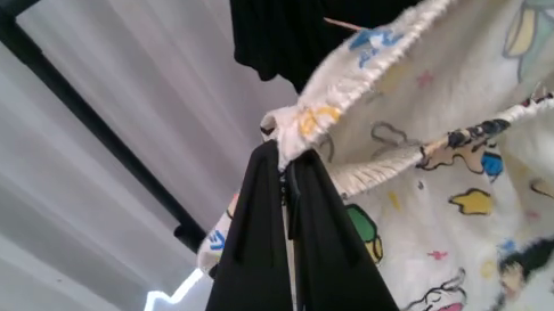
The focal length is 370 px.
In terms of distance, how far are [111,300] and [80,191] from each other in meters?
0.484

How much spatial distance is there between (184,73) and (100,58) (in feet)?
0.703

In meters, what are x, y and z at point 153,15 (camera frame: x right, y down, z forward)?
(-0.303, -0.343, 0.890)

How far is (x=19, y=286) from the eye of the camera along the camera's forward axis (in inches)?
44.99

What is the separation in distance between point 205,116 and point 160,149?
173 mm

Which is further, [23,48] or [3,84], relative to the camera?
[3,84]

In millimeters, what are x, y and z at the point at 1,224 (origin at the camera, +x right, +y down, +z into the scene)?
(-795, 201, 1001)

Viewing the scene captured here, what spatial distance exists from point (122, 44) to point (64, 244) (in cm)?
68.1

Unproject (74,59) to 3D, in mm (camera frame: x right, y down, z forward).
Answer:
(-498, -236, 878)

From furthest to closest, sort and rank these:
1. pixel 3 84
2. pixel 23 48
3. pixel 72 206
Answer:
pixel 72 206 > pixel 3 84 > pixel 23 48

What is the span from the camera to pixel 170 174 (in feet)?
3.859

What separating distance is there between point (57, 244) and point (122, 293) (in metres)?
0.336

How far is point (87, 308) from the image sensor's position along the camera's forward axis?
128.9 cm

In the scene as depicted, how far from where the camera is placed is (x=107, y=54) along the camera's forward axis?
2.952 ft

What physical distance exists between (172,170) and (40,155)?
0.377 meters

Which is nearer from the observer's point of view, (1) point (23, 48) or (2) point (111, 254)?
(1) point (23, 48)

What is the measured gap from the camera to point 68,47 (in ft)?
2.798

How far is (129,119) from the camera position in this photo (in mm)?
1019

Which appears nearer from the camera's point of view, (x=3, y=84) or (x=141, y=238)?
(x=3, y=84)

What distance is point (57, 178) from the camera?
101.7cm

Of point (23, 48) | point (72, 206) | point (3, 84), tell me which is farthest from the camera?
point (72, 206)

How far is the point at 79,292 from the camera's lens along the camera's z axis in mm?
1227

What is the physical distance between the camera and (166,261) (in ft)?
4.434
